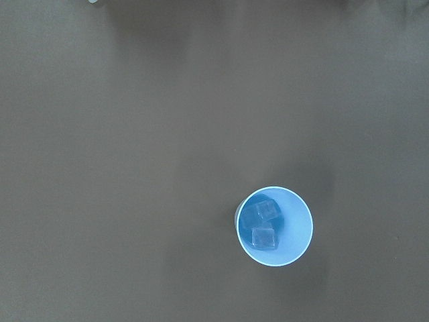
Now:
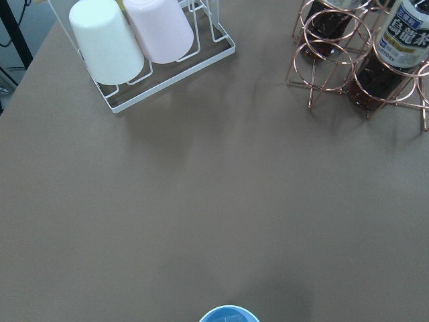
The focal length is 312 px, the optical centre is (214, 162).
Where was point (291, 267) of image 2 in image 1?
[312, 149]
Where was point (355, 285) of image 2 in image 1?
[374, 157]
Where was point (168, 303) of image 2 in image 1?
[195, 200]
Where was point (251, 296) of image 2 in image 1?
[277, 182]
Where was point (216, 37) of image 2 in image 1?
out of view
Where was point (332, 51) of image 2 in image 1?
out of view
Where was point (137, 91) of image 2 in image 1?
out of view
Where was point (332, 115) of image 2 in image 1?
out of view
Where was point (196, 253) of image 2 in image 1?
[215, 149]
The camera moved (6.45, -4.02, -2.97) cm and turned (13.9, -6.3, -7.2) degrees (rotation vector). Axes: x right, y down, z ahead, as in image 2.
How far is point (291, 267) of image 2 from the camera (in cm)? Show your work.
In image 1: (312, 149)
Lens distortion: small
With the camera's turn undone = (312, 149) rotated by (-13.9, 6.3, 7.2) degrees = (350, 242)
Shift in x = 350 − 291 = 59 px
Pixels from centre = 350 − 214 = 136 px
Depth = (focal length × move right − pixels from centre × move ahead) ÷ shift = (312 × 6.45 − 136 × (-2.97)) ÷ 59 = (2012.4 − (-403.92)) ÷ 59 = 2416.32 ÷ 59 = 41.0 cm
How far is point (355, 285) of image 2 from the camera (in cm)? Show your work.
In image 1: (374, 157)
Lens distortion: small
With the camera's turn undone = (374, 157) rotated by (-13.9, 6.3, 7.2) degrees = (421, 261)
Shift in x = 421 − 355 = 66 px
Pixels from centre = 421 − 214 = 207 px
Depth = (focal length × move right − pixels from centre × move ahead) ÷ shift = (312 × 6.45 − 207 × (-2.97)) ÷ 66 = (2012.4 − (-614.79)) ÷ 66 = 2627.19 ÷ 66 = 39.8 cm
